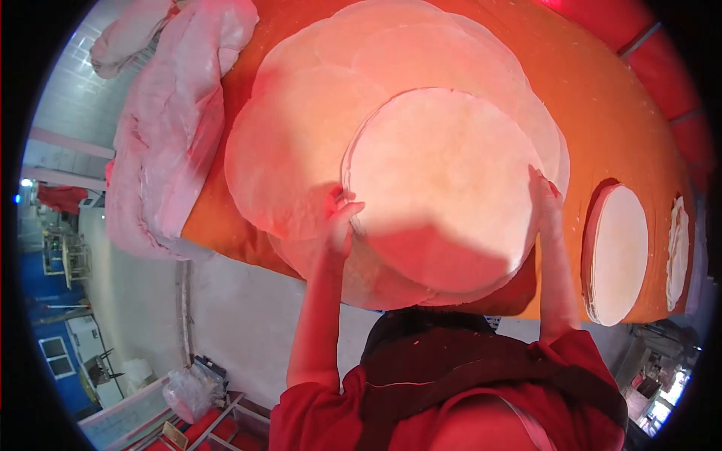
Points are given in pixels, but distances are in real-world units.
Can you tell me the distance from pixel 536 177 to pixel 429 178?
0.701 feet

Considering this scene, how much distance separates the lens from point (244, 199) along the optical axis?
1.384ft

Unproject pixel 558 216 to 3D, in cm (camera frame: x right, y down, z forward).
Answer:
(33.5, -1.8, 30.8)

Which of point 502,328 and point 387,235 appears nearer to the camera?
point 387,235

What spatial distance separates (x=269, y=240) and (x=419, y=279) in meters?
0.285

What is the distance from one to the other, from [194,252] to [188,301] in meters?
0.968

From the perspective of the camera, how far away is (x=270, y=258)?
0.423 meters

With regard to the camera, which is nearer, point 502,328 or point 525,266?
point 525,266

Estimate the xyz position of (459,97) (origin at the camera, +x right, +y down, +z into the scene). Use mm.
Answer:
(179, -260, 389)

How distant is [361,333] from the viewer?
3.755ft

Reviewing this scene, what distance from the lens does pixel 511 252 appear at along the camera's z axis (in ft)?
1.226

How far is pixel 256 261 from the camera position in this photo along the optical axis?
0.431 meters

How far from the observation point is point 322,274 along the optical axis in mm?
305

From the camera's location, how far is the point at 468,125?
384 millimetres

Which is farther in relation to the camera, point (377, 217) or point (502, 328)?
point (502, 328)

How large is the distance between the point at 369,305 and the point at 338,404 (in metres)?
0.210

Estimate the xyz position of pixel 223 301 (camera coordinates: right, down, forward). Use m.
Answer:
(-0.993, 0.511, 1.277)

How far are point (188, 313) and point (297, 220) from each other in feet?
5.123

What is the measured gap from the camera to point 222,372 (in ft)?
3.806

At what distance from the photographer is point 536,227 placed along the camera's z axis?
1.154ft

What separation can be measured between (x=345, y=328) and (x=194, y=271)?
3.656 ft
